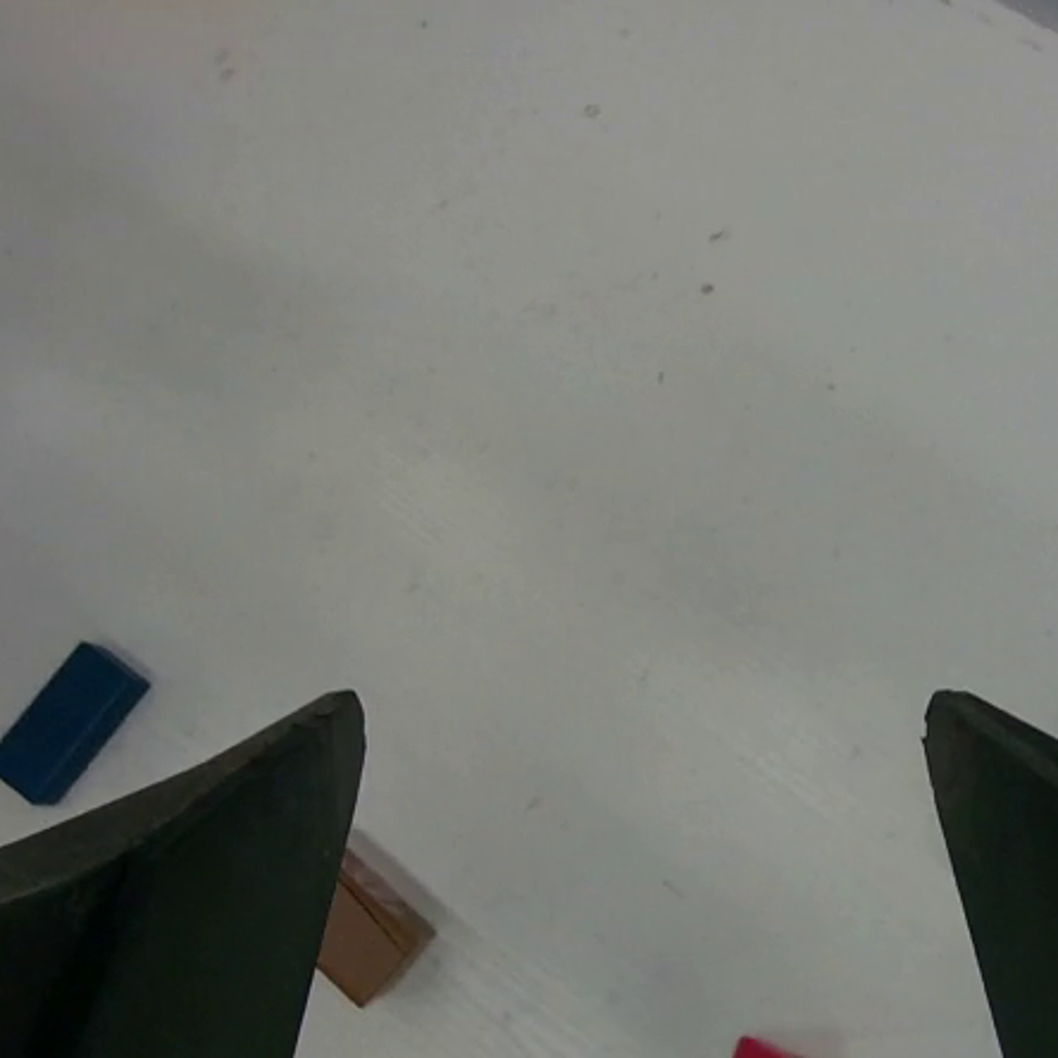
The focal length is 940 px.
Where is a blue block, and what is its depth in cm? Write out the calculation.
Pixel: (77, 711)
Opposite edges: (14, 789), (119, 659)
Size in pixels = sqrt((119 - 14)**2 + (789 - 659)**2) = 167 px
Real size ~ 6.1 cm
Distance = focal length * real size / size in pixels = 940 * 6.1 / 167 = 34.3 cm
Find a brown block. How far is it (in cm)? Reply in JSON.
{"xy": [372, 937], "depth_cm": 32.5}
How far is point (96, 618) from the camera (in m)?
0.384
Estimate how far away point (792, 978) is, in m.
0.345
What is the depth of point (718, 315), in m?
0.406
